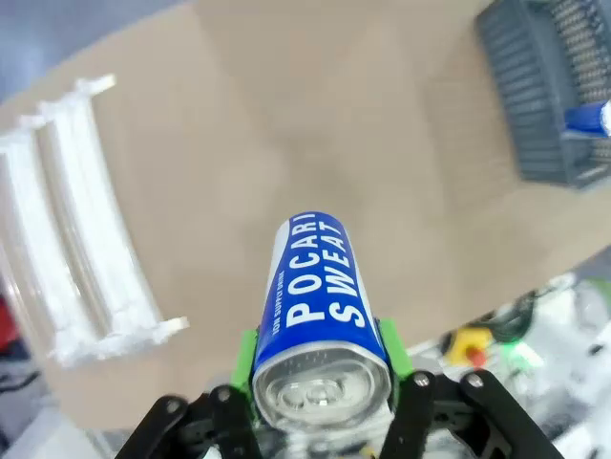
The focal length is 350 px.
[INFO] viewer distance to the white dispenser at [67, 239]: 0.42 meters.
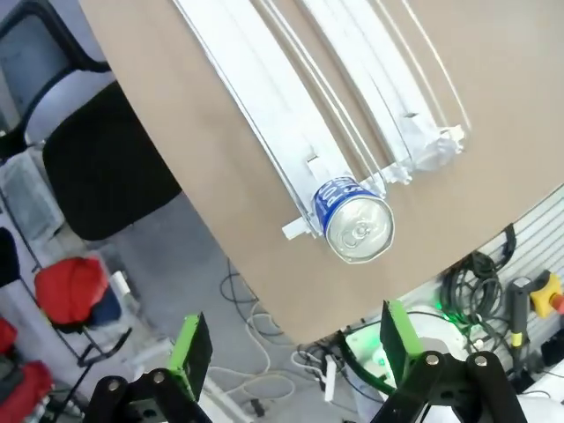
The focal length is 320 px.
[INFO] viewer distance to pixel [362, 199]: 0.22 meters.
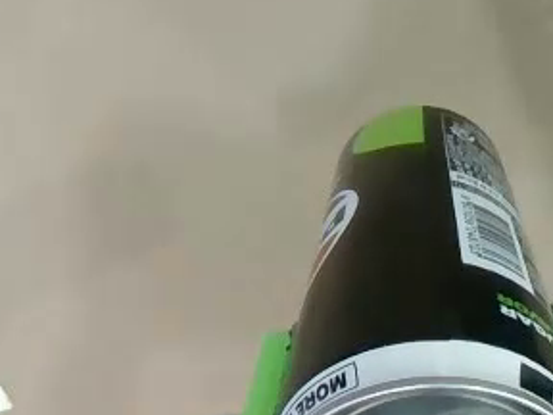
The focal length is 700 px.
[INFO] viewer distance to pixel [308, 254]: 0.38 meters.
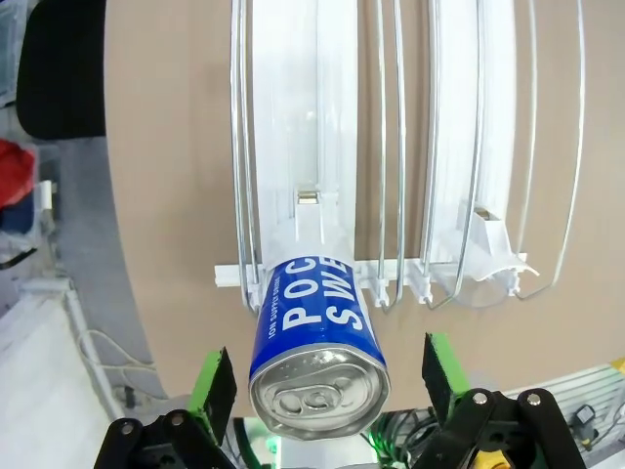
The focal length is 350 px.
[INFO] viewer distance to the white dispenser at [294, 147]: 0.22 meters.
